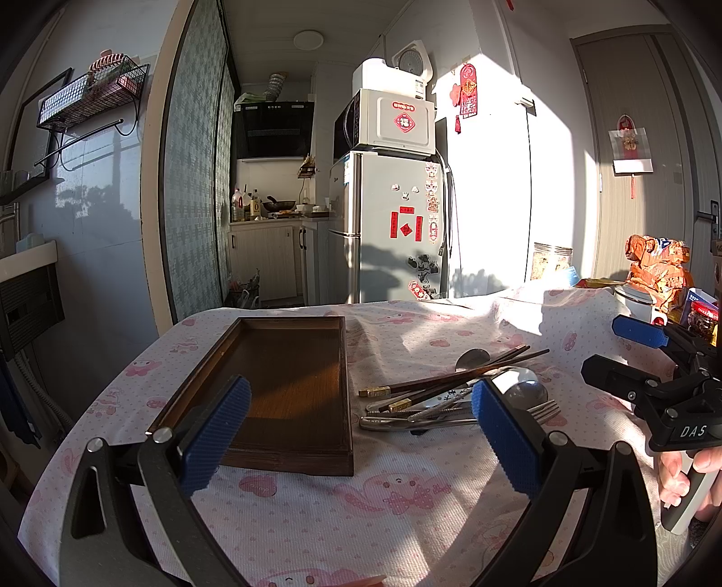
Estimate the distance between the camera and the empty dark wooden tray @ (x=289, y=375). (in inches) 12.0
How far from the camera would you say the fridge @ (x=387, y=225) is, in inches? 39.0
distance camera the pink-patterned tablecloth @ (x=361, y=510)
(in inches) 5.9
